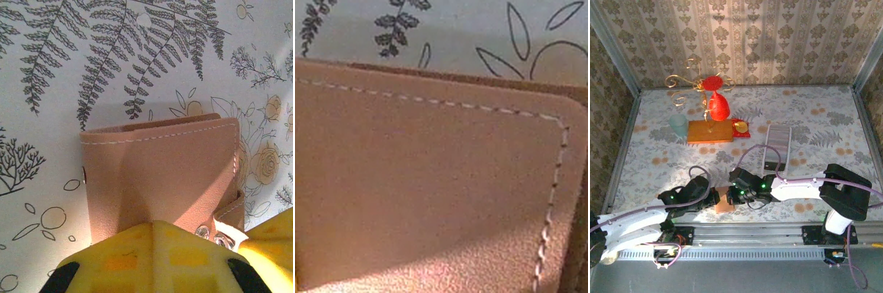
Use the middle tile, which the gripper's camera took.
A string stretched from the point at (559,273) to the point at (540,94) would measure 27 millimeters.
A string stretched from the point at (466,3) to the point at (555,196) would measure 44 millimeters.
A string stretched from the point at (472,150) to the point at (545,122) would measure 12 millimeters.
Between the point at (472,150) and the point at (326,35), the more distant from the lens is the point at (326,35).
The front-to-back separation from the point at (545,122) back to the point at (466,3) is 25 millimeters.
The distance between the camera and the point at (540,94) comes out to 86 millimeters.
